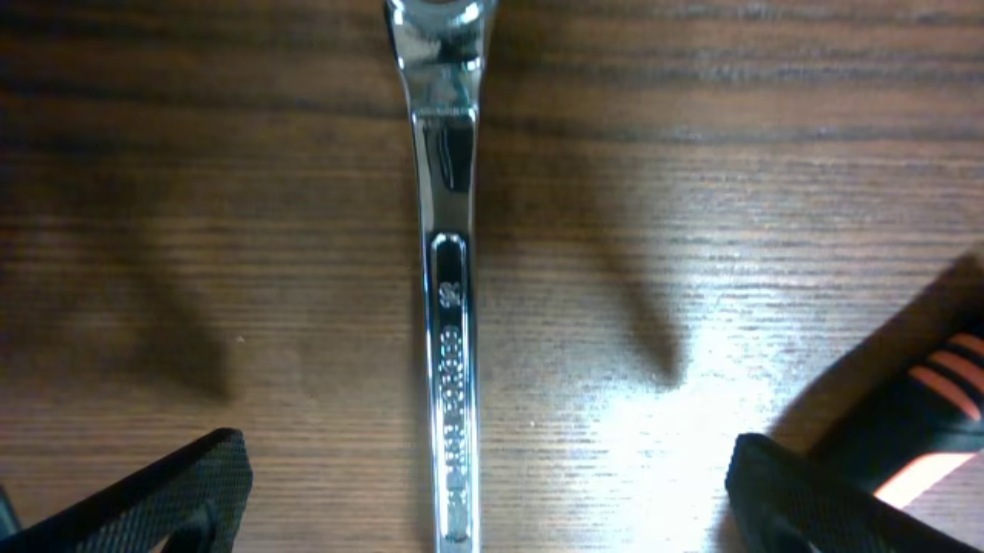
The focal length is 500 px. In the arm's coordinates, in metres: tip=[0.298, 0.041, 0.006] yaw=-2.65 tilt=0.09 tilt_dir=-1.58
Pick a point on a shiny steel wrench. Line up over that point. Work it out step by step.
Shiny steel wrench: at (438, 29)
Where the gripper would land: (484, 416)
Error right in the picture ≈ -0.007 m
Error up in the picture ≈ 0.074 m
Picture right, in the arm's axes = (cos(yaw), sin(yaw)) = (cos(-2.65), sin(-2.65)) = (-0.882, -0.472)
Picture up, in the arm's axes = (-sin(yaw), cos(yaw)) = (0.472, -0.882)
Move = error right · picture right + error up · picture up = -0.007 · (-0.882, -0.472) + 0.074 · (0.472, -0.882) = (0.041, -0.062) m
Goal = tip + move = (0.298, 0.041) + (0.041, -0.062) = (0.339, -0.021) m
Distance to move = √(0.041² + (-0.062)²) = 0.074 m
Lined up already (within 0.02 m)? 0.074 ≥ 0.02, so no
